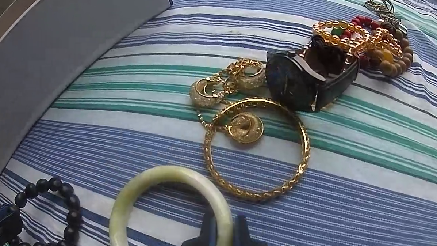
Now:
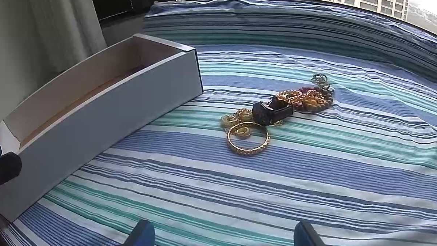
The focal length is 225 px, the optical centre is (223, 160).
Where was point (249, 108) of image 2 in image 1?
[258, 55]
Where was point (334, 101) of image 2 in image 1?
[415, 56]
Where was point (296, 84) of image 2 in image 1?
[344, 9]
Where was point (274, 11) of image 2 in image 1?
out of view
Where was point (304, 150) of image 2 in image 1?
[380, 185]
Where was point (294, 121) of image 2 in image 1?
[356, 96]
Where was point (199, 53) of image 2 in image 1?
out of view
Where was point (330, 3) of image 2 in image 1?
out of view
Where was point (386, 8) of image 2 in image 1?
out of view
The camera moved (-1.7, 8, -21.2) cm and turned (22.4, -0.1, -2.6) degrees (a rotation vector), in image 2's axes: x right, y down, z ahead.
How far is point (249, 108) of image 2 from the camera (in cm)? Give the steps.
Match in image 1: (258, 55)
Lens distortion: too large to triangulate
Depth by eye: about 39.6 cm
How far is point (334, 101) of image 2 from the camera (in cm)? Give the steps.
Match in image 1: (415, 56)
Lens distortion: too large to triangulate
Depth by eye: about 38.9 cm
